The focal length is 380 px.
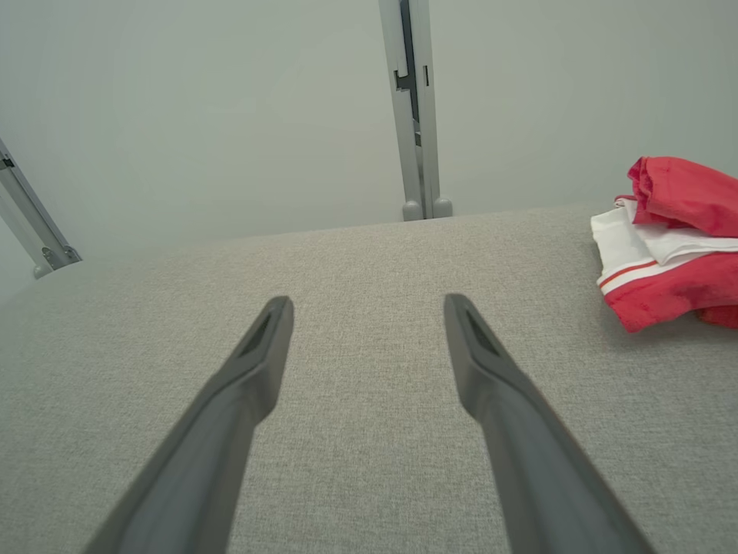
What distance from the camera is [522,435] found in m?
0.07

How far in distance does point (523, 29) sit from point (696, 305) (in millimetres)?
591

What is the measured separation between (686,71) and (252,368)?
0.87m

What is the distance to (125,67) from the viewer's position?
2.426 feet

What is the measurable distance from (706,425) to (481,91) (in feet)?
2.13

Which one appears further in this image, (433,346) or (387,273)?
(387,273)

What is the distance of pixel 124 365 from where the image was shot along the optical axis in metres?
0.34

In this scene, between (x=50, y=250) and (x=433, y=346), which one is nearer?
(x=433, y=346)

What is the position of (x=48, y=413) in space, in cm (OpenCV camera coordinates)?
(-27.2, 11.6, 30.5)

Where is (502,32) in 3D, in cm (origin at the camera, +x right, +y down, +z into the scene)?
(22.8, -41.7, 64.6)

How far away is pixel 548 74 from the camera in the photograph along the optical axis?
67.3cm

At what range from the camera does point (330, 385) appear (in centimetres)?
27.7

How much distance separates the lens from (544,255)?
36.7 cm

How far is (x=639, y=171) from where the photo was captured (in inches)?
13.04

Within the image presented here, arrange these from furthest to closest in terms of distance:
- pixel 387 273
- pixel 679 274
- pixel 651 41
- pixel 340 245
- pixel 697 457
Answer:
1. pixel 651 41
2. pixel 340 245
3. pixel 387 273
4. pixel 679 274
5. pixel 697 457

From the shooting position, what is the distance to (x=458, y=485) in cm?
21.3

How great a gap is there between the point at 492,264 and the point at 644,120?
568mm

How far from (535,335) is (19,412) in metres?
0.44

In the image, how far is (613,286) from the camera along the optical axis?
0.26 metres

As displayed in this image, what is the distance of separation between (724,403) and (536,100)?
24.74 inches

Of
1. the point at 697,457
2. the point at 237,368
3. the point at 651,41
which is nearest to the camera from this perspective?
the point at 237,368

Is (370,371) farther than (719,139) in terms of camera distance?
No

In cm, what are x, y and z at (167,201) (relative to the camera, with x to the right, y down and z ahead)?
(-49.9, -18.6, 91.9)
